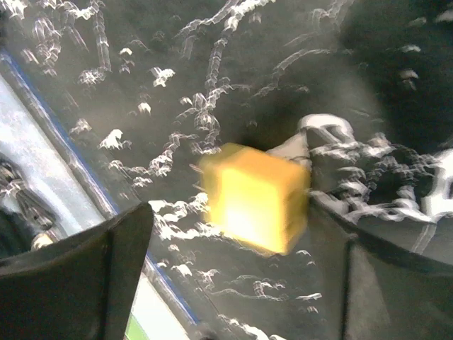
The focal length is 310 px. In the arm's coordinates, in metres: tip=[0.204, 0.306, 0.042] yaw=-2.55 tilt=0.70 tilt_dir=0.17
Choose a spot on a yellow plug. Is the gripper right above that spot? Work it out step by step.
Yellow plug: pixel (256, 184)
Spot straight below the gripper: (229, 209)
Gap right in the picture: about 0.019 m
Gap up in the picture: about 0.026 m
Picture right, in the arm's axes = (cos(yaw), sin(yaw)) = (cos(-2.55), sin(-2.55)) = (-0.830, -0.558)
Picture up, in the arm's axes = (-sin(yaw), cos(yaw)) = (0.558, -0.830)
Move = gap right * picture right + gap up * picture up = 0.019 * (-0.830, -0.558) + 0.026 * (0.558, -0.830) = (-0.001, -0.032) m
Target = tip + move = (0.204, 0.306) + (-0.001, -0.032) = (0.203, 0.274) m
Length of the move = sqrt((-0.001)^2 + (-0.032)^2) = 0.032 m
Lined up (within 0.02 m)? 0.032 >= 0.02, so no
